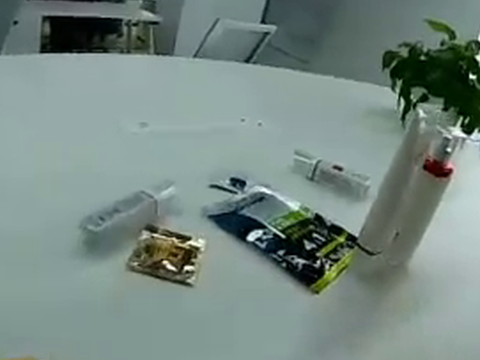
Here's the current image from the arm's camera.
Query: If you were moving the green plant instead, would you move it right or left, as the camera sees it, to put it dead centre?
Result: left
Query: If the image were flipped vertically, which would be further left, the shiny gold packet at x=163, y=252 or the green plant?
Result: the shiny gold packet
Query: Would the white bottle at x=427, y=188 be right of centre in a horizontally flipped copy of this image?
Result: no
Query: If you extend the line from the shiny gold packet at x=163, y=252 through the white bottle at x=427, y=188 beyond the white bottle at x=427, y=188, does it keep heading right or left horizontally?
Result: right
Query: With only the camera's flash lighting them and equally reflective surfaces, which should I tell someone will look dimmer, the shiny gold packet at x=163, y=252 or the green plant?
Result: the green plant
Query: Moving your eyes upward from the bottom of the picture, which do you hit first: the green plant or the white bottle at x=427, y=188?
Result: the white bottle
